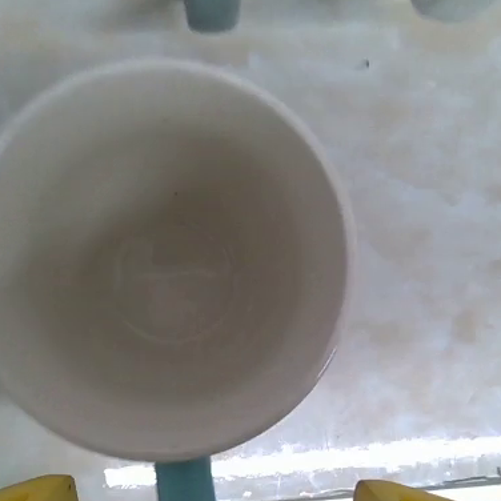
**Question:** How far back from the lens is the teal mug? Measure in inches. Leave out the unit.
**Answer:** 8

**Question:** How far back from the lens is the thick handle at (185, 481)? Measure in inches. Leave out the unit.
**Answer:** 5

**Question:** Can you measure the thick handle at (185, 481) to the teal mug at (156, 228)? Measure in inches. Leave out the unit.
**Answer:** 4

**Question:** Hey, how wide's the teal mug? Measure in inches. Leave out the unit.
**Answer:** 3

